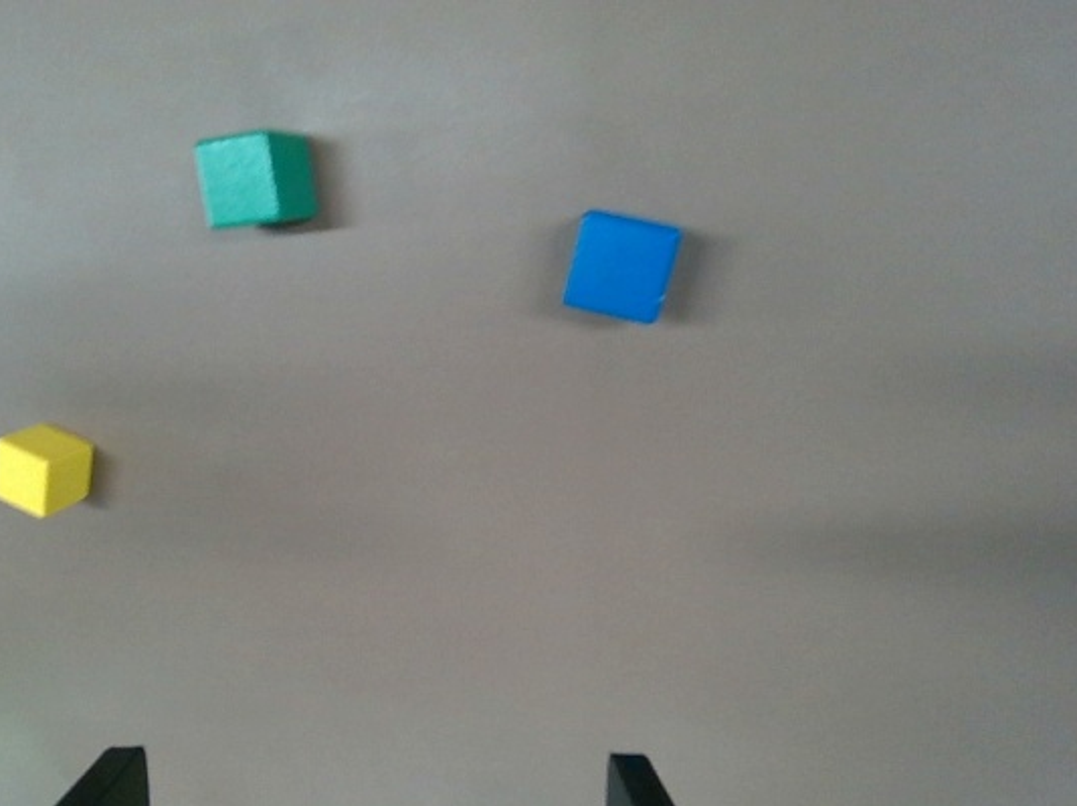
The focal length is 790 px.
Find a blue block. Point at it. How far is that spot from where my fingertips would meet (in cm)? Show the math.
Where the fingertips would meet: pixel (386, 772), depth ~ 16.4 cm
Blue block: pixel (623, 261), depth ~ 40.6 cm
Forward = object depth - fingertip depth = 40.6 - 16.4 = 24.2 cm
Right of the fingertips ~ 10.7 cm
Down from the fingertips ~ -17.7 cm
Straight-line distance = sqrt(forward**2 + right**2 + down**2) = sqrt(24.2**2 + 10.7**2 + (-17.7)**2) = 31.8 cm
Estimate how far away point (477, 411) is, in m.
0.506
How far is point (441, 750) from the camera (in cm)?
60.7
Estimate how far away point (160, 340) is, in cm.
56.3
